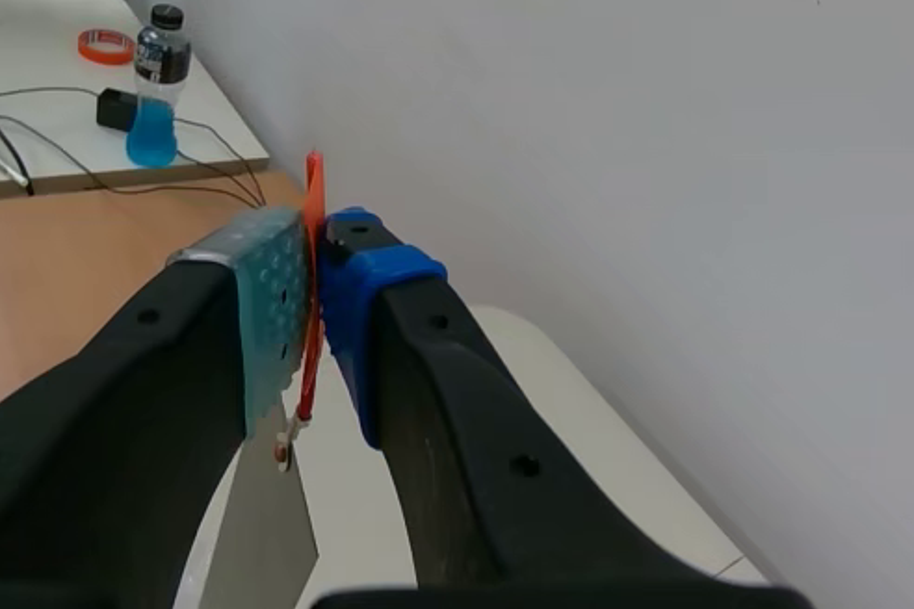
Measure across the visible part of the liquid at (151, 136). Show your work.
Real size ≈ 9.4 cm
Endpoints: (151, 99), (151, 166)
Size in the image = 166 − 99 = 67 px
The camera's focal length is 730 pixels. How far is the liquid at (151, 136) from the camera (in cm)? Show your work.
Distance = focal length × real size ÷ size in the image = 730 × 9.4 ÷ 67 = 102.4 cm
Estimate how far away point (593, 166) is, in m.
0.667
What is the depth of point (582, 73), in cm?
66.1
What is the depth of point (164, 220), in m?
0.957
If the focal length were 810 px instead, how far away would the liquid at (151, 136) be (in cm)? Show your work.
Distance = focal length × real size ÷ size in the image = 810 × 9.4 ÷ 67 = 113.6 cm
